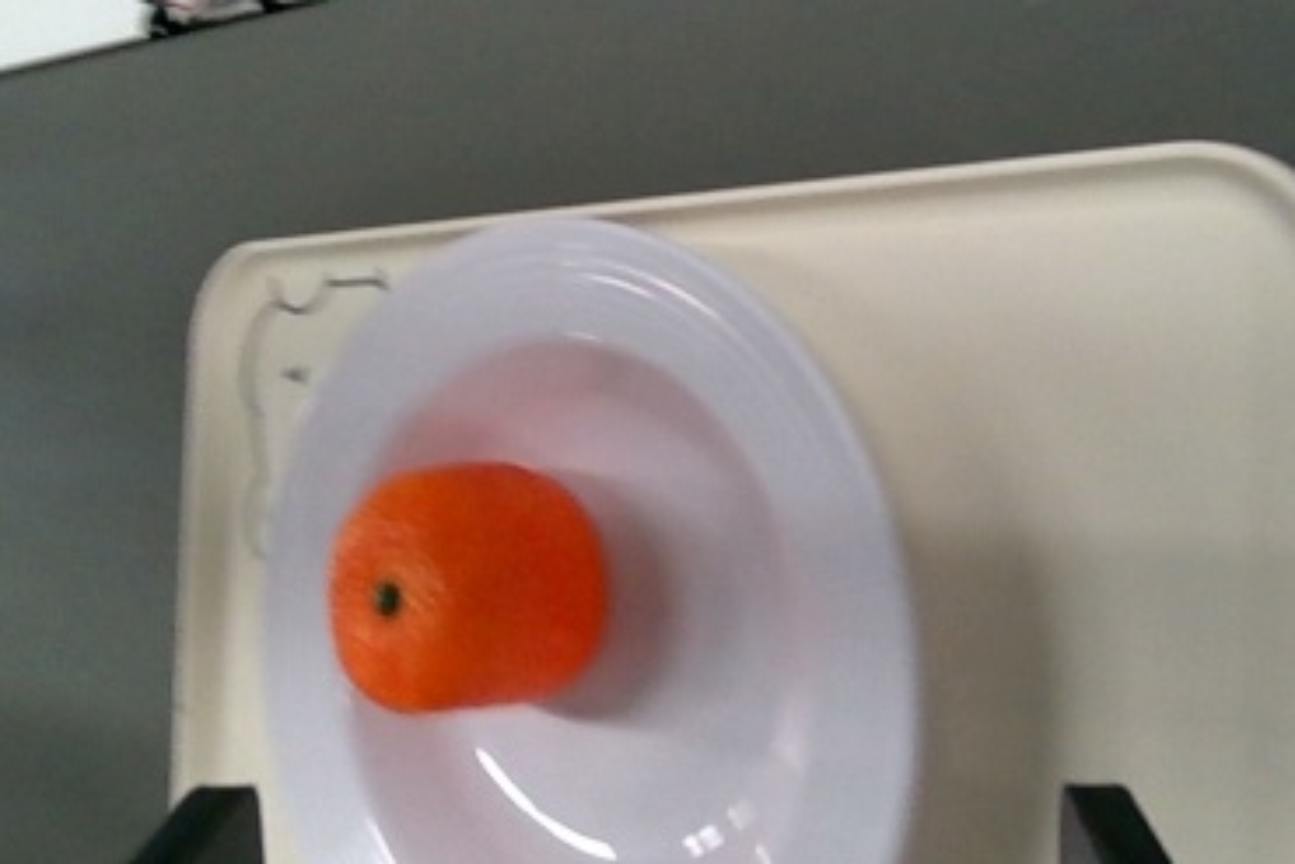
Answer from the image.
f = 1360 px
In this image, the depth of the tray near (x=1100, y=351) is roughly 30 centimetres.
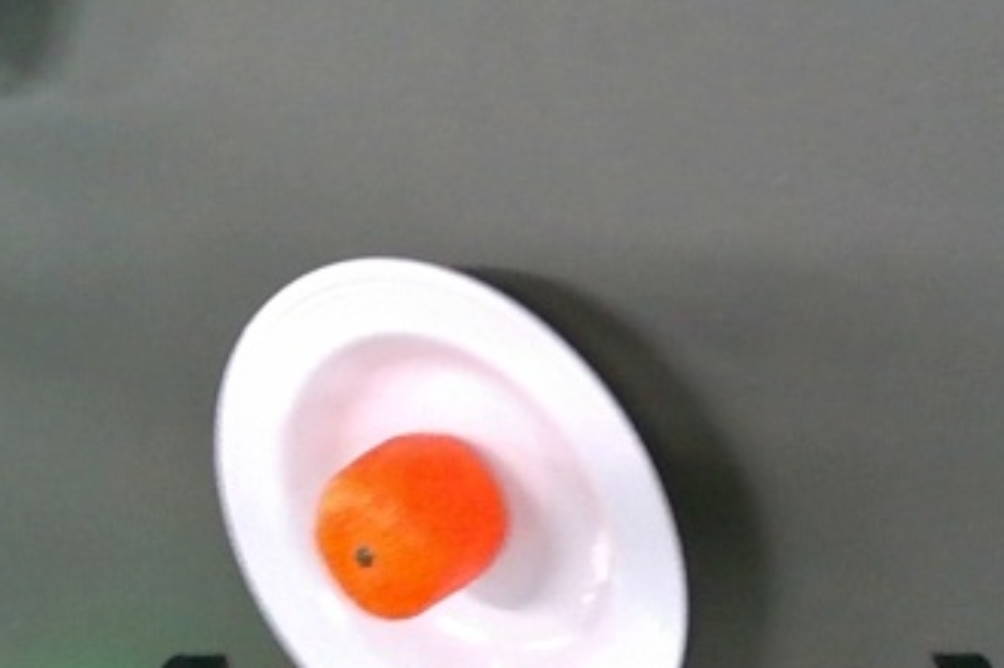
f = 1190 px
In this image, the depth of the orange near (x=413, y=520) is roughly 43 centimetres.
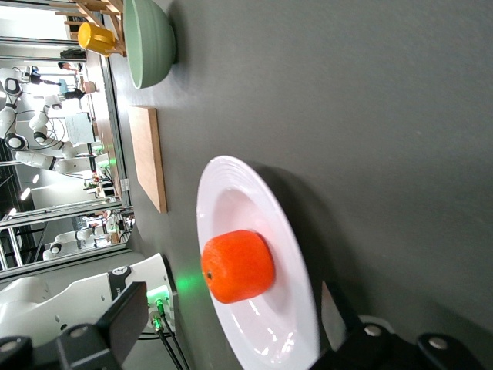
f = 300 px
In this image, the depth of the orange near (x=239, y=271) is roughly 25 centimetres.
